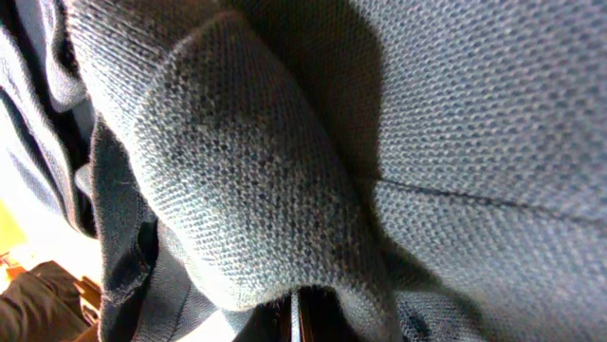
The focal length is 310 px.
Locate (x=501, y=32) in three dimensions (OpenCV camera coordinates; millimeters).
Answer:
(31, -21, 47)

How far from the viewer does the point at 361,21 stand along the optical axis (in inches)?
2.39

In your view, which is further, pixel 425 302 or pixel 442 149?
pixel 425 302

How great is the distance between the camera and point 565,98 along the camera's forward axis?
4.4 cm

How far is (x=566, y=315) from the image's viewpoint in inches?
2.18

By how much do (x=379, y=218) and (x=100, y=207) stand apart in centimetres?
9.1

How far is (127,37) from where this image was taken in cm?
6.0

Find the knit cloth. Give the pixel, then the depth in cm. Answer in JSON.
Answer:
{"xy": [285, 171], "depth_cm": 6.1}

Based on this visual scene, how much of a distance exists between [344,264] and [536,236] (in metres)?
0.033

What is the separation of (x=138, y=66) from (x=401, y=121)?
2.08 inches

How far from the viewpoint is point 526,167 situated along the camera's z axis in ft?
0.158

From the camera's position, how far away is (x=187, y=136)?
0.199ft

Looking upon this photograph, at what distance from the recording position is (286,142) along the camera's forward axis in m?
0.062

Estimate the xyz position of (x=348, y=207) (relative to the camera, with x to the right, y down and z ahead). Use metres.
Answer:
(0.010, 0.008, 0.064)

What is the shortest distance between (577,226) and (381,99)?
3.8 centimetres

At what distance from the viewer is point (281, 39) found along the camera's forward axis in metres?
0.073

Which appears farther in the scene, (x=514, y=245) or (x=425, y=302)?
(x=425, y=302)
